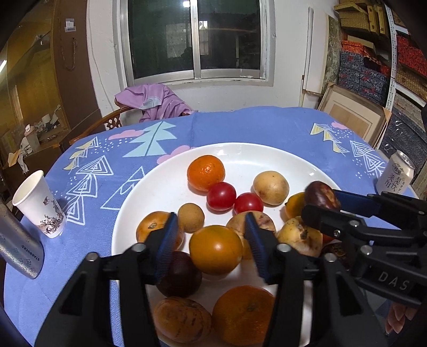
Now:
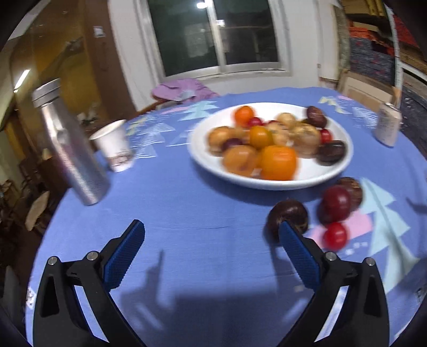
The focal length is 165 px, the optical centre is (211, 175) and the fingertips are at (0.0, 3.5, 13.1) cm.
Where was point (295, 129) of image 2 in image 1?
[288, 234]
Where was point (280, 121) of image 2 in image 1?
[261, 194]
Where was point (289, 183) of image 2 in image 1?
out of view
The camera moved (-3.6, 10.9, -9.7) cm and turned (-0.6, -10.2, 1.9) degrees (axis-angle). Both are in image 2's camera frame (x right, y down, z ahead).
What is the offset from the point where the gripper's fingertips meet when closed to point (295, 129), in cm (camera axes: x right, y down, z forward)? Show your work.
In image 1: (288, 234)
Lens distortion: too large to triangulate
Depth ~ 20.5 cm
Right of the camera ~ 11.9 cm
Down from the camera ~ -6.5 cm
Offset = (right, down, depth) - fingertips = (11.9, -6.5, 20.5) - (0.0, 3.5, 13.1) = (11.9, -10.0, 7.4) cm
Between the fingers? no
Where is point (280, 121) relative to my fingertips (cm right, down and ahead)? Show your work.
In image 1: (261, 194)
Lens distortion: too large to triangulate
Depth ~ 26.2 cm
Right of the camera ~ 12.2 cm
Down from the camera ~ -9.6 cm
Offset = (right, down, depth) - fingertips = (12.2, -9.6, 26.2) - (0.0, 3.5, 13.1) = (12.2, -13.1, 13.1) cm
Between the fingers? no
